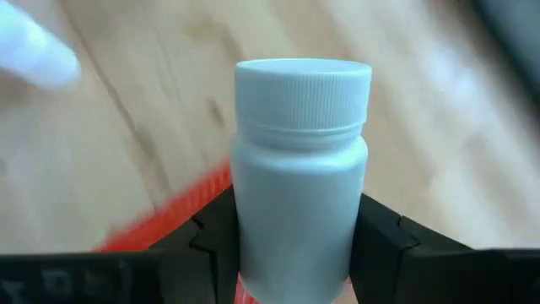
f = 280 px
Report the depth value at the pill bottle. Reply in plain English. It's about 0.062 m away.
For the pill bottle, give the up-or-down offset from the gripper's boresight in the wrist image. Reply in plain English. Offset is 0.030 m up.
